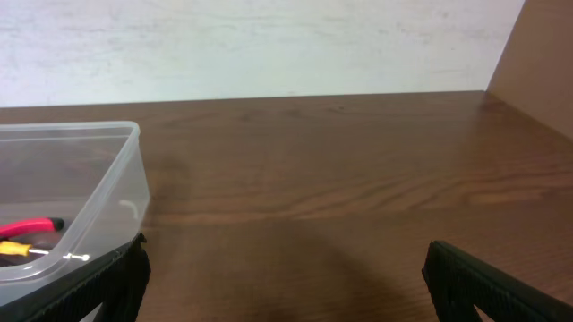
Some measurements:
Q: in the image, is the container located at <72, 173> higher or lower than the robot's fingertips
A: higher
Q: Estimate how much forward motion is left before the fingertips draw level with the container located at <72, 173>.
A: 8.8 in
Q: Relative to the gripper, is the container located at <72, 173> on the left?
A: yes
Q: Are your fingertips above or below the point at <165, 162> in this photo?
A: below
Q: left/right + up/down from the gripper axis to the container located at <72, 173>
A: left 9.7 in, down 3.2 in
